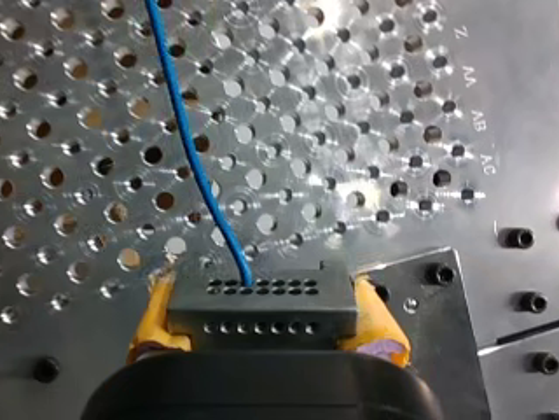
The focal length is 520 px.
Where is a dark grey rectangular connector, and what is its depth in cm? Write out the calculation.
Pixel: (294, 312)
Edge pixels: (168, 310), (355, 306)
Size in the image = √((355 - 168)² + (310 - 306)²) = 187 px
True size ≈ 3.9 cm
Distance from the camera = focal length × true size / size in the image = 520 × 3.9 / 187 = 10.8 cm
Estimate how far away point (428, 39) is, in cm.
23.1
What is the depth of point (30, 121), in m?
0.211
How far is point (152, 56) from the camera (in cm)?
21.5
